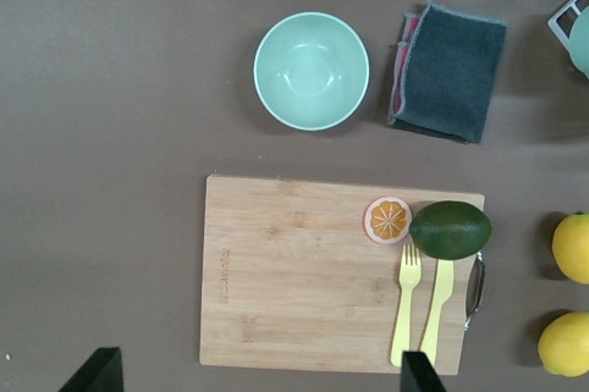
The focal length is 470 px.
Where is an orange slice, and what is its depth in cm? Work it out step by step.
Location: (387, 215)
Edge pixels: (387, 197), (387, 243)
Size in the image = 243 - 197 = 46 px
Real size ≈ 5.6 cm
Distance = focal length * real size / size in the image = 470 * 5.6 / 46 = 57.2 cm
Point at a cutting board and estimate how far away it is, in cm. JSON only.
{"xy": [301, 291], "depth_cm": 57.5}
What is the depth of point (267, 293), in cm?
57.4
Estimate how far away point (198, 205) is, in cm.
56.5
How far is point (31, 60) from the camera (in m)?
0.53
